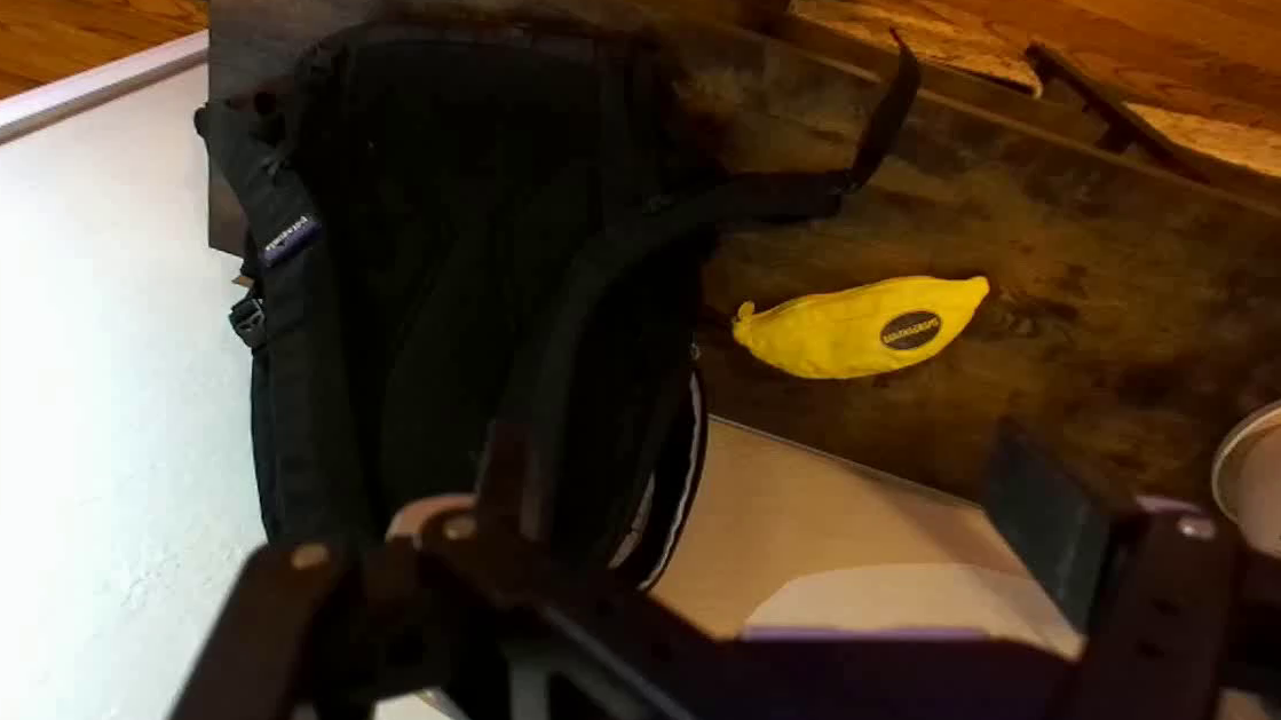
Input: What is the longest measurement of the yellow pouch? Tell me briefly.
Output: I'd say 7.5 in.
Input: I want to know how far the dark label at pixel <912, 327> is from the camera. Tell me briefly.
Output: Estimated at 27.7 in.
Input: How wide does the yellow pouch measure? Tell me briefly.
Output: I'd say 3.0 in.
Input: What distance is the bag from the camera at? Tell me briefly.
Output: The bag sits about 26.7 in away.
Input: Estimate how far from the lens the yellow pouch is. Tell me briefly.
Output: Close to 28.2 in.
